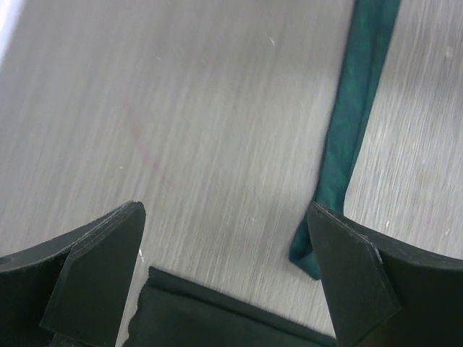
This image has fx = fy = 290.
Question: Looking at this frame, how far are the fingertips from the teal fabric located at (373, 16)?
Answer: My estimate: 31.4 cm.

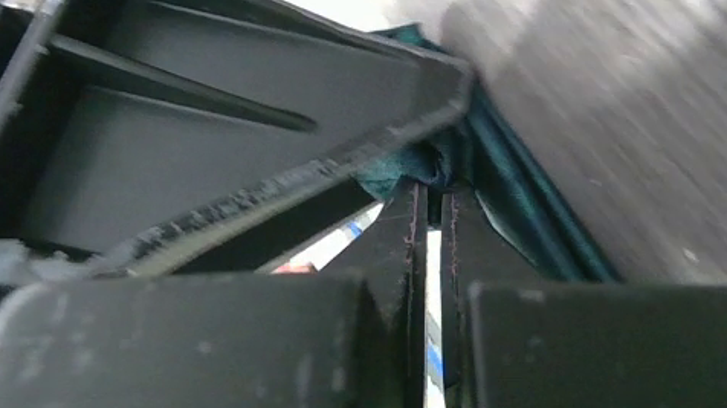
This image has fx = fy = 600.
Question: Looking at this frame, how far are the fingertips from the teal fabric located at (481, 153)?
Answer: My estimate: 1.7 cm.

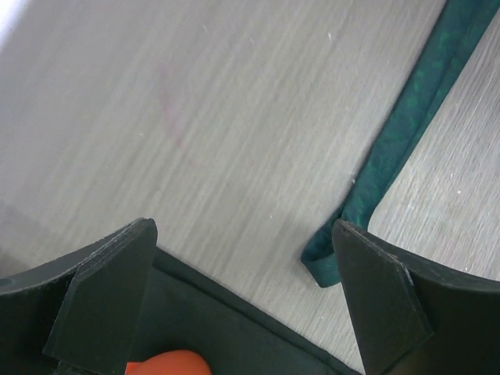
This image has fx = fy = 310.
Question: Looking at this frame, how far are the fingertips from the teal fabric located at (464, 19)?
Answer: My estimate: 36.0 cm.

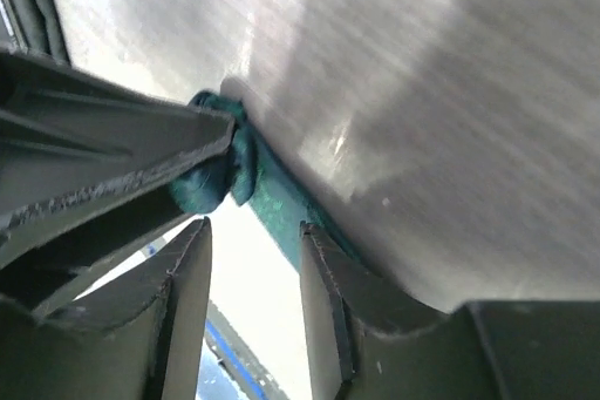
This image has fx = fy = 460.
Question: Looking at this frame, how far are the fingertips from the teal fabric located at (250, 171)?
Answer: My estimate: 2.7 cm.

